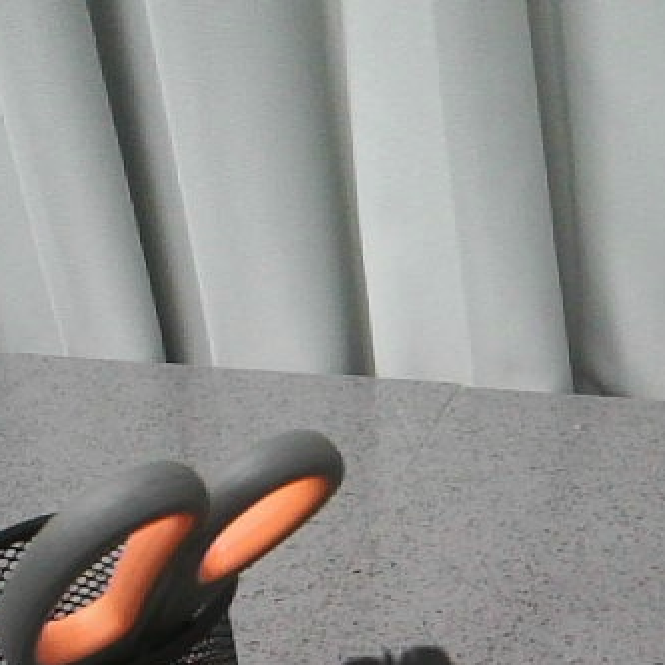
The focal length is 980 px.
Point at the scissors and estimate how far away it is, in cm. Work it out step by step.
Position in the image: (187, 535)
Edges: (6, 658), (301, 431)
Span in the image = sqrt((301 - 6)^2 + (658 - 431)^2) = 372 px
Actual span ≈ 7.5 cm
Depth = focal length * actual span / span in the image = 980 * 7.5 / 372 = 19.8 cm
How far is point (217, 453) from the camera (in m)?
0.548
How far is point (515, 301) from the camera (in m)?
0.577
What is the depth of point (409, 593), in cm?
42.1
